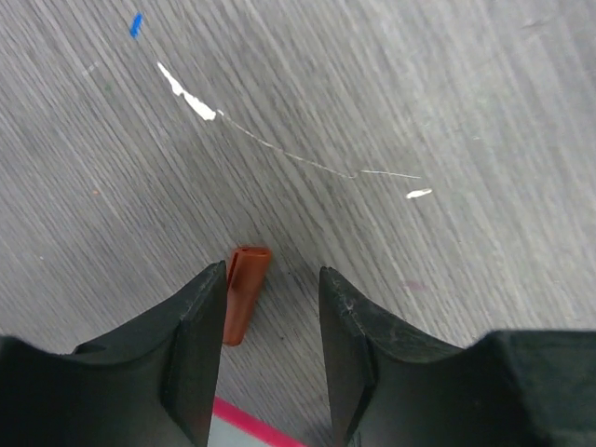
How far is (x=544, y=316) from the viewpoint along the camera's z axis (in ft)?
0.49

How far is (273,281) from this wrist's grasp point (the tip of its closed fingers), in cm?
0.5

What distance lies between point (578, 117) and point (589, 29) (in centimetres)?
2.5

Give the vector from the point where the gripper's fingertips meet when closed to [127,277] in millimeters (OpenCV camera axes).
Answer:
(-58, 3, 8)

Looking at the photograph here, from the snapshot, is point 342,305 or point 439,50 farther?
point 439,50

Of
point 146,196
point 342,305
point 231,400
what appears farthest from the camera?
point 231,400

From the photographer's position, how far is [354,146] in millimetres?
137

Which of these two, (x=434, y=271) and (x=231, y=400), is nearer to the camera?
(x=434, y=271)

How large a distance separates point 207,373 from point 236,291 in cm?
4.5

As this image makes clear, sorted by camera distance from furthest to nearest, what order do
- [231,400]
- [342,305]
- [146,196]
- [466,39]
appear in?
1. [231,400]
2. [146,196]
3. [466,39]
4. [342,305]

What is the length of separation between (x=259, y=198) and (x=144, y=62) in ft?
0.20

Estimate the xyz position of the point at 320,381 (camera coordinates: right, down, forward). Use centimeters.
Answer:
(0.9, 6.4, 16.3)

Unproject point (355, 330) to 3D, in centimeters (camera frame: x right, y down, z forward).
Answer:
(1.2, 2.2, 8.4)

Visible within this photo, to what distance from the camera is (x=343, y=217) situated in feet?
0.47

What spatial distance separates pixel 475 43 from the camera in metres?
0.13

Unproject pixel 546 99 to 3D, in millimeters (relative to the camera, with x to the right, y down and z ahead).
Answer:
(78, -39, 129)

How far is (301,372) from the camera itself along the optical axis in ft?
0.53

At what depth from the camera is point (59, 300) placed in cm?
16.2

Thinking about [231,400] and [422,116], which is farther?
[231,400]

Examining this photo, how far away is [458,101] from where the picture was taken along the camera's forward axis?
13.1 cm

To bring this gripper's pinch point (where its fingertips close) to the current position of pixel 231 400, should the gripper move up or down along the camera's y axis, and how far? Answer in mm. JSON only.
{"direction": "down", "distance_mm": 57}

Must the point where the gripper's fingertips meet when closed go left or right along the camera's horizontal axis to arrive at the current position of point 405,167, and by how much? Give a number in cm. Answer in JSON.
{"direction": "right", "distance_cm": 4.6}

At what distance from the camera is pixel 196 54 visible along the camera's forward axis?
0.13 m

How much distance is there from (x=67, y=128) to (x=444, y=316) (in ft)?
0.51

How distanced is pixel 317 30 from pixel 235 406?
14.9cm

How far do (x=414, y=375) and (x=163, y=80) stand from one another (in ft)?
0.41

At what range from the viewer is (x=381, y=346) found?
0.07m
